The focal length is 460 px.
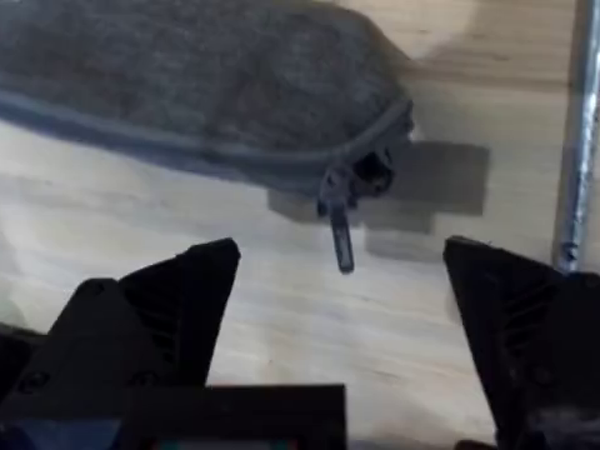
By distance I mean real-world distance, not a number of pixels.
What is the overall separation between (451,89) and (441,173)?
0.143 feet

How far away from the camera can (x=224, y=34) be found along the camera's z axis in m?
0.187

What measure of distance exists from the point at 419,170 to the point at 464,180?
2.4 cm

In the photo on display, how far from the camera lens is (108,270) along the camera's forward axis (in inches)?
13.83

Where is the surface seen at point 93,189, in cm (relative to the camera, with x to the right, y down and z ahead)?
(-13.7, -2.4, 31.7)

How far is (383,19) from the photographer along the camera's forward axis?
210 millimetres

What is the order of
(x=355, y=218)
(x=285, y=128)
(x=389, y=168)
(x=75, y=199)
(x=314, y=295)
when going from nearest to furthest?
(x=285, y=128) < (x=389, y=168) < (x=355, y=218) < (x=314, y=295) < (x=75, y=199)

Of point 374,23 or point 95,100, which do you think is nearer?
point 95,100

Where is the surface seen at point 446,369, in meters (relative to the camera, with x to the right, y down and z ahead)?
(0.097, 0.095, 0.296)

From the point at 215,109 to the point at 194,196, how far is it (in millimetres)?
131

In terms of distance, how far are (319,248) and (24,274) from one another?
25.2cm

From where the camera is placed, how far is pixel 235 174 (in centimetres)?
17.9

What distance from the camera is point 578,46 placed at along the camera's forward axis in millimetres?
189

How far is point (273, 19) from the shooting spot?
0.195m

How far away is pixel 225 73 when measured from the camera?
0.580 feet

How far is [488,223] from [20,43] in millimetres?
229

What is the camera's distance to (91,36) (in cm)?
19.0

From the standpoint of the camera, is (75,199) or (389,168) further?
(75,199)

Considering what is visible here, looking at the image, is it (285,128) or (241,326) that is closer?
(285,128)

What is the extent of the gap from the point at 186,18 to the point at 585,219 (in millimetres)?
209

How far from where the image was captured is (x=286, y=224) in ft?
0.925

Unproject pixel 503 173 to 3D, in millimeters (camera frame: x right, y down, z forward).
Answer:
(103, -26, 225)

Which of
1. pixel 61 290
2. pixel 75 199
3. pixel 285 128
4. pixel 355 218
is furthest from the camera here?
pixel 61 290
